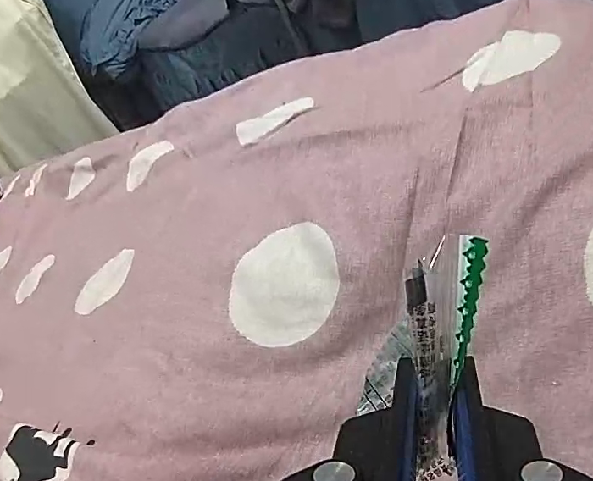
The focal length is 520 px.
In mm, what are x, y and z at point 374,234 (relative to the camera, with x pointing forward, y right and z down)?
(260, 39, -3)

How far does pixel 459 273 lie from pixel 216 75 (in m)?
1.341

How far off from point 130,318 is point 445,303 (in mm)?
273

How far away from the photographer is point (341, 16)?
0.852 m

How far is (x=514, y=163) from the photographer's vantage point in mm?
224

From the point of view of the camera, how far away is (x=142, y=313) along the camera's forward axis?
0.330 meters

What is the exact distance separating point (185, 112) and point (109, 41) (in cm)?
148.5

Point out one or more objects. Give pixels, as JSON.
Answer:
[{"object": "clear wrapper", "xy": [442, 308]}]

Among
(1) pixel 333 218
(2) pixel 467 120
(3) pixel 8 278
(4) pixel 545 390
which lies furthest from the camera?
(3) pixel 8 278

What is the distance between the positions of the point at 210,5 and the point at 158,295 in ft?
3.862

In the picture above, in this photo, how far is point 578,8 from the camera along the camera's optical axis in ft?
0.968

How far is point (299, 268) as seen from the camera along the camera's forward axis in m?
0.279

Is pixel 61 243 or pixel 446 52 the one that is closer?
pixel 446 52

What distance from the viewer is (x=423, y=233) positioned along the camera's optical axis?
0.244 m

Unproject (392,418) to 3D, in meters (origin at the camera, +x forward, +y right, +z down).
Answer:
(0.095, 0.017, 0.034)

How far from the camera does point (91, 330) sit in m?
0.362

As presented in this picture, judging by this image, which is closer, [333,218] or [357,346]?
[357,346]

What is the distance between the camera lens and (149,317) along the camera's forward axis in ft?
1.060
